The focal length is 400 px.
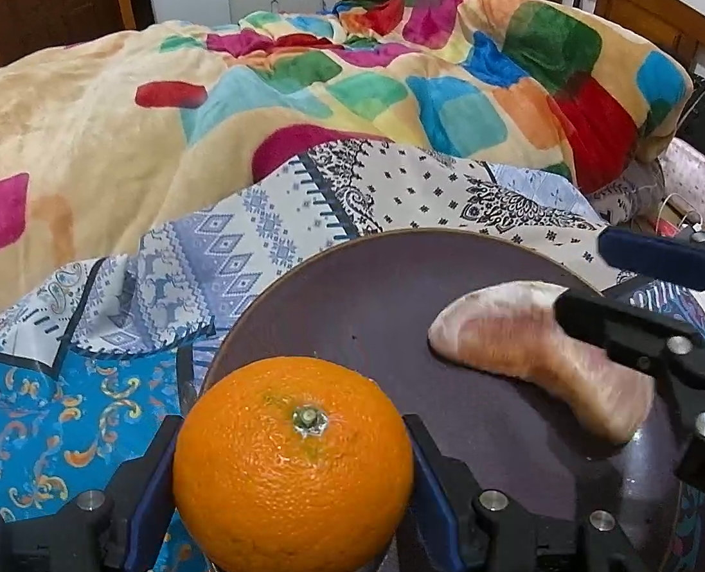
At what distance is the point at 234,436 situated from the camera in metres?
0.078

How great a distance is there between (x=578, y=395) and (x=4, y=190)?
46.6 centimetres

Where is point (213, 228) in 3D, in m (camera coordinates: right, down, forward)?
(-0.100, -0.043, 0.273)

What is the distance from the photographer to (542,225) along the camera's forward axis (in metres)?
0.246

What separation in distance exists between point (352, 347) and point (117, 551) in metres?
0.118

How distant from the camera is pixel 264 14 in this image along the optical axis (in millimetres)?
744

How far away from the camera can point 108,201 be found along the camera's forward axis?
0.285 m

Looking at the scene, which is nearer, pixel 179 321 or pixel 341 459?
pixel 341 459

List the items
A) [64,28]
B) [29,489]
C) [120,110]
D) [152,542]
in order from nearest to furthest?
[152,542]
[29,489]
[120,110]
[64,28]

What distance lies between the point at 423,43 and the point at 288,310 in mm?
695

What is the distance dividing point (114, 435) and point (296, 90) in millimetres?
408

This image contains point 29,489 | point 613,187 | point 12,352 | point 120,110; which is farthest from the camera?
point 613,187

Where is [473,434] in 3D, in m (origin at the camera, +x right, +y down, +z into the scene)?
(0.048, 0.055, 0.139)

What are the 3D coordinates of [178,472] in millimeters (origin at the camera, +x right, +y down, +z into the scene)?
(-40, 44, 79)

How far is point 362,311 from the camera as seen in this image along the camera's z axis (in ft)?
0.551

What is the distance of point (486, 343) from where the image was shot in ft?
0.503

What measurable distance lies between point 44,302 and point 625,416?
1.119ft

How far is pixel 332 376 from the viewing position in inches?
3.79

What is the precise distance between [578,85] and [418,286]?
1.675 feet

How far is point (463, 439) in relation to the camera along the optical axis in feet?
0.451

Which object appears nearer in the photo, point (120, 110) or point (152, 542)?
point (152, 542)

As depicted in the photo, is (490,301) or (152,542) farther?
(490,301)

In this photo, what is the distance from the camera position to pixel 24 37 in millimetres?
1308
